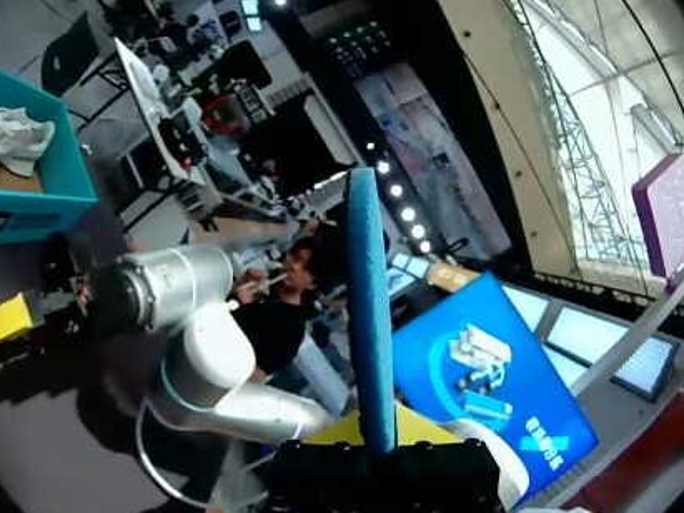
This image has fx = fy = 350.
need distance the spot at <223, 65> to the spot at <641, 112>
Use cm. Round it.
706 centimeters
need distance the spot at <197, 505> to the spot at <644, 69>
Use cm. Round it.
599 centimeters
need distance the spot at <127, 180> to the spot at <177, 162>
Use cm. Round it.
124 centimeters
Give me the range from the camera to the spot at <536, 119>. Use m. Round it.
5.20 meters
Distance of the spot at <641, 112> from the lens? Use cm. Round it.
341 centimeters
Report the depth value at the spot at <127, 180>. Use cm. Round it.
269 centimeters
